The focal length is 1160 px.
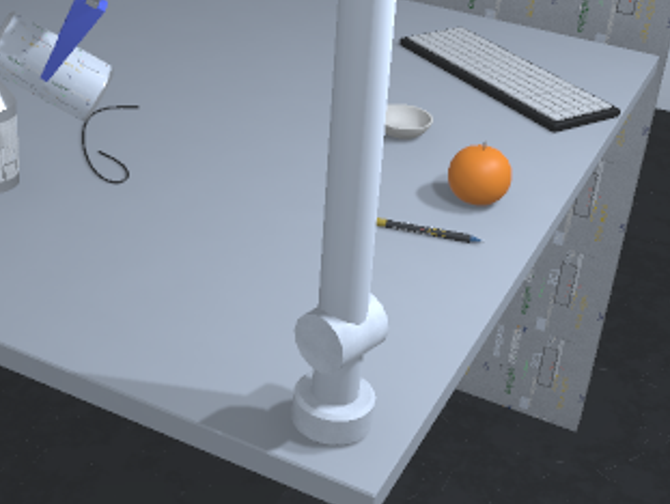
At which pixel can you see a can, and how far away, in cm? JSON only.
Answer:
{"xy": [31, 57], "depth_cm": 114.3}

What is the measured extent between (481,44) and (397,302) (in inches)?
29.71

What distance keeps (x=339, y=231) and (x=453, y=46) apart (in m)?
0.976

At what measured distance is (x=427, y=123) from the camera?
1.597 m

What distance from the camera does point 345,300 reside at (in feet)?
3.209

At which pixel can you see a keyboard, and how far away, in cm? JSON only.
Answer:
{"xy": [511, 80], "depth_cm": 175.4}

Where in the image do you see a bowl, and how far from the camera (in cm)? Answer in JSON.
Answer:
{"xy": [406, 121], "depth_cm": 162.1}

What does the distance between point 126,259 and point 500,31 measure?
0.954m

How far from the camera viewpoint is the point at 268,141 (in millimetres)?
1548

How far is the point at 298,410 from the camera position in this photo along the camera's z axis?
3.420 feet

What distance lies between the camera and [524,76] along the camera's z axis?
176.8 centimetres

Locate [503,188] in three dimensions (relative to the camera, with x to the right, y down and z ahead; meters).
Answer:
(0.203, -0.077, 1.413)

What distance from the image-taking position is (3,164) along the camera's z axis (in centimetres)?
135.2

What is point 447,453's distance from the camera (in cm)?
225.7

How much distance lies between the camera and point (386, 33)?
34.09 inches

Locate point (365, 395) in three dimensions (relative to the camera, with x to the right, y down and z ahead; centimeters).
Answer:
(2.7, 12.8, 105.3)
